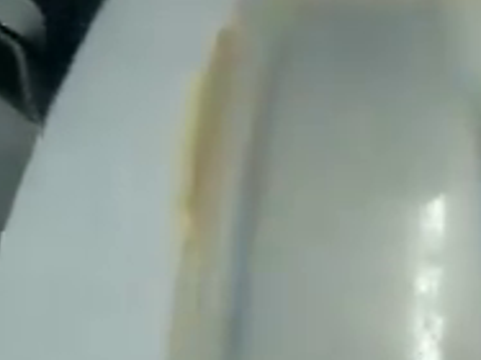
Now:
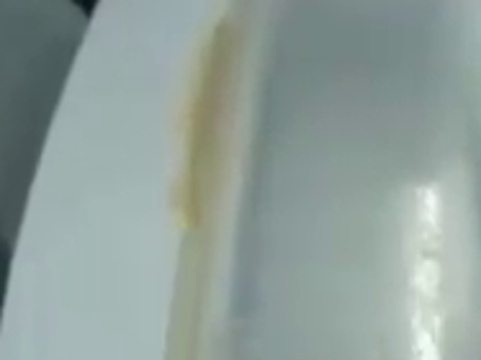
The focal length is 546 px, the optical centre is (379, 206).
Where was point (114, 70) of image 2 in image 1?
[57, 221]
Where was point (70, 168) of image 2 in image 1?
[6, 353]
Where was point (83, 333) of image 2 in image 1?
out of view
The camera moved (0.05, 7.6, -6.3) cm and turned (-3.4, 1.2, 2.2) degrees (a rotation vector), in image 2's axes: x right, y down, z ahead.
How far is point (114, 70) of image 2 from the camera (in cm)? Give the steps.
In image 1: (57, 221)
Lens distortion: too large to triangulate
Estimated depth ≈ 27.3 cm
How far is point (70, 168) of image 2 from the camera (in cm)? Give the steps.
In image 1: (6, 353)
Lens distortion: too large to triangulate
Estimated depth ≈ 24.6 cm
